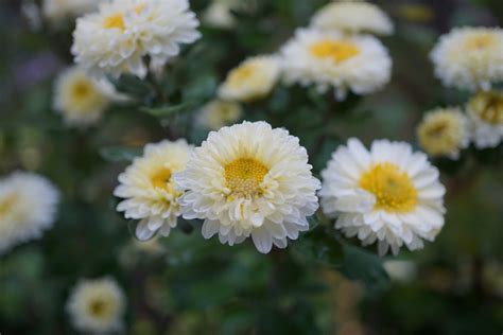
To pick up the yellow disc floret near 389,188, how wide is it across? 20 mm
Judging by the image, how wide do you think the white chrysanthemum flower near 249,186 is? 43 mm
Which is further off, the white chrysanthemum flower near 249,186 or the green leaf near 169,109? The green leaf
